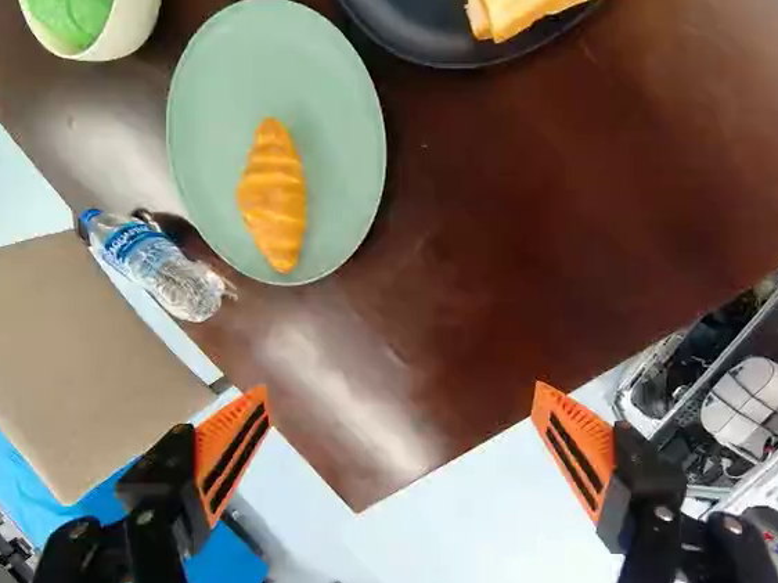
Length of the plastic bottle (longest side)?
Options: 10.6 centimeters | 20.5 centimeters | 5.5 centimeters | 2.8 centimeters
20.5 centimeters
Measure the width of the plastic bottle from the image.
Options: 6.3 centimeters | 15.9 centimeters | 10.0 centimeters
6.3 centimeters
Please tell me the depth of the croissant as seen from the camera.
Options: 16.1 centimeters | 31.1 centimeters
31.1 centimeters
How far does the camera sit from the plastic bottle?
Options: 38.2 centimeters | 82.2 centimeters
38.2 centimeters
How far would I have to move to get from the green plate to the croissant in a straight line?
Options: 41.5 centimeters | 4.4 centimeters | 9.2 centimeters | 19.6 centimeters
9.2 centimeters
